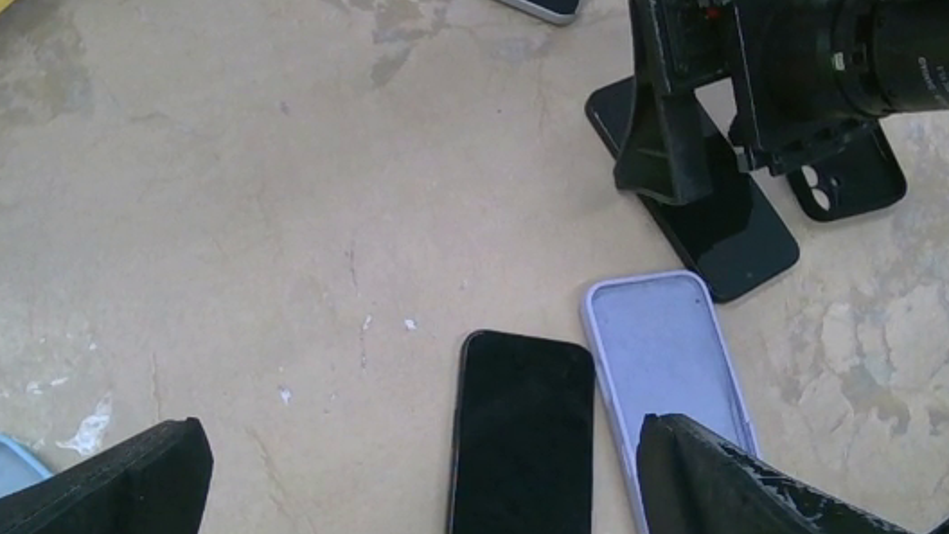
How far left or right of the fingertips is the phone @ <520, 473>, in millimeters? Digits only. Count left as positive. -34
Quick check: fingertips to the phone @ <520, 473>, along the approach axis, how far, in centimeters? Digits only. 10.9
